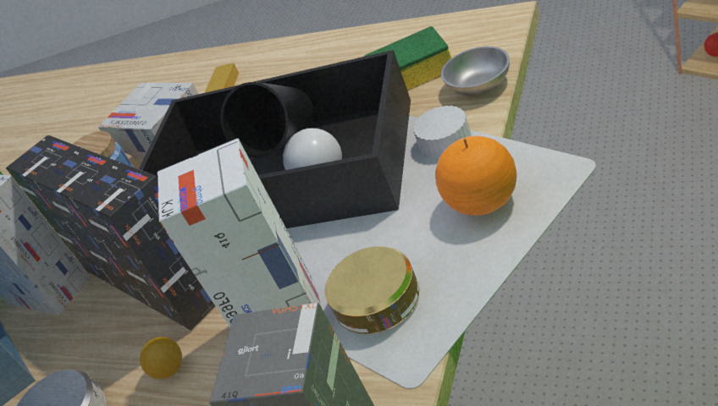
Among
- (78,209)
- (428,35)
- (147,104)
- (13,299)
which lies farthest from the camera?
(147,104)

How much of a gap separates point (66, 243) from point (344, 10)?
245.9cm

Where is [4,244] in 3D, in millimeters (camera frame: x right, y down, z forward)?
(-372, 43, 844)

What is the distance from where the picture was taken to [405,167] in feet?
2.962

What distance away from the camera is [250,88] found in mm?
907

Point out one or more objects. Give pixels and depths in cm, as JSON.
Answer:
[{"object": "ball", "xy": [161, 358], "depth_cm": 75.7}, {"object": "cap", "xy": [440, 129], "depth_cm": 88.5}]

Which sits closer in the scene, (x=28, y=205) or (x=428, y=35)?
(x=28, y=205)

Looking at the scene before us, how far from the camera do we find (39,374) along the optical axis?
0.847 metres

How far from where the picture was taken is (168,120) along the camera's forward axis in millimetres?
1008

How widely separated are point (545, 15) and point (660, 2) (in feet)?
1.196

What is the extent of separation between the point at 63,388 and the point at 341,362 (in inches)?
13.99

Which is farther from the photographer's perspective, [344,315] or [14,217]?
[14,217]

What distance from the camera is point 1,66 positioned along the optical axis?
3909 millimetres

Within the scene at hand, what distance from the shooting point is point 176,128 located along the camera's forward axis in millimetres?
1026

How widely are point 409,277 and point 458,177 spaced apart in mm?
110

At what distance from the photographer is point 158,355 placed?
2.483 ft

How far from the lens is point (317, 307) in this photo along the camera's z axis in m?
0.519

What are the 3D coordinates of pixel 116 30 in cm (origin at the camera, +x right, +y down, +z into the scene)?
(-114.5, -81.7, 379.4)
